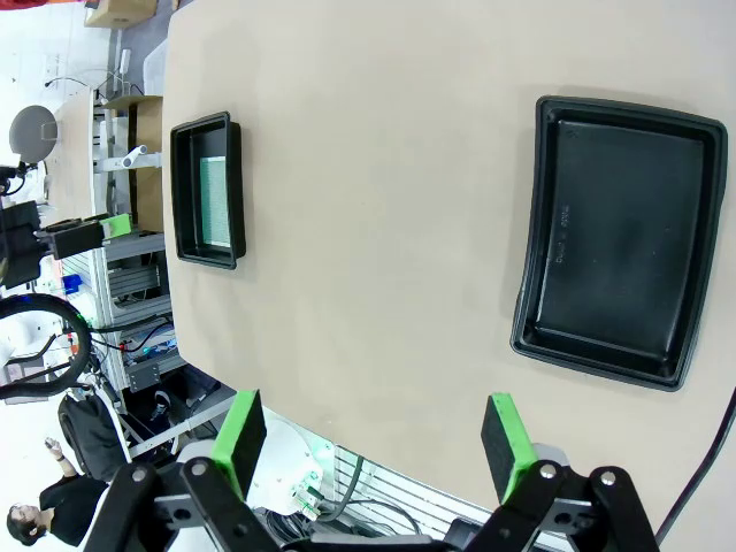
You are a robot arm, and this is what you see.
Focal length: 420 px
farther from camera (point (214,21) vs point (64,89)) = point (64,89)
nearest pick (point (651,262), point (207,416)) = point (651,262)
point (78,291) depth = 1433mm
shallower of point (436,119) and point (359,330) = point (436,119)
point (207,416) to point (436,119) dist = 1955mm
